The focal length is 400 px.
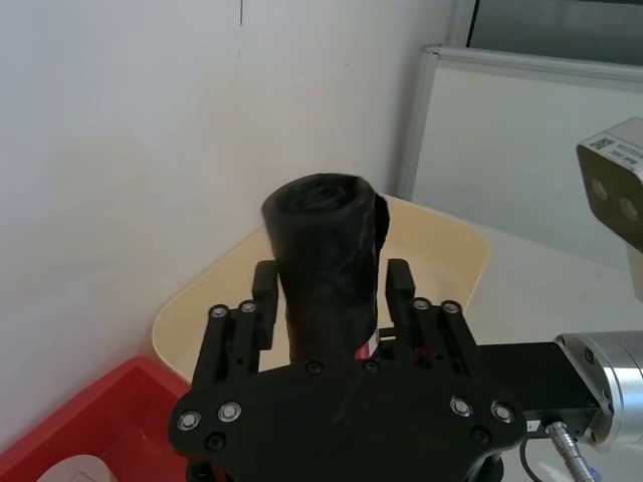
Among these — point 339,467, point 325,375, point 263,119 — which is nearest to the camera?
point 339,467

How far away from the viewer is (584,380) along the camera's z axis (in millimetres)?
196

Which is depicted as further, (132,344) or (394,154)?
(394,154)

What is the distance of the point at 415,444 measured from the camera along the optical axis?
0.321 feet

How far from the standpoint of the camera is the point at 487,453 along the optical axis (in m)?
0.097

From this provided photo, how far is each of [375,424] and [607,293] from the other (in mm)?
588

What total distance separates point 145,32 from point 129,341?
10.72 inches

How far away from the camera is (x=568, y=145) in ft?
2.263

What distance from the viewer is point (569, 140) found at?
68.6 cm

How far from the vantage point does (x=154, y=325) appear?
38.1 centimetres

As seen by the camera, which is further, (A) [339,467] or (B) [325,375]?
(B) [325,375]

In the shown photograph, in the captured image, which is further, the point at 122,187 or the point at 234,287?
the point at 234,287

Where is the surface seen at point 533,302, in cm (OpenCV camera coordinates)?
(28.9, 8.2, 53.1)

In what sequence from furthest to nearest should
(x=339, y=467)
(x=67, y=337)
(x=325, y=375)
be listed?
(x=67, y=337) → (x=325, y=375) → (x=339, y=467)

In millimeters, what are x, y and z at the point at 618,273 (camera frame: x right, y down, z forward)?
(444, 47, 583)

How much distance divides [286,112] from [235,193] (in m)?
0.122

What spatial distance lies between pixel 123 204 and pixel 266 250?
0.771 ft

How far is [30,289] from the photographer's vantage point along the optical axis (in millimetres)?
276

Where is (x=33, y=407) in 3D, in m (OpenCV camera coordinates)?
(-0.225, 0.129, 0.306)

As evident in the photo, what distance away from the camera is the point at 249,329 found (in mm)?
149

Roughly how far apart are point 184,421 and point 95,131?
9.89 inches

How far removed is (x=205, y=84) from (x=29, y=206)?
0.590 ft

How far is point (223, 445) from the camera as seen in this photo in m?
0.102
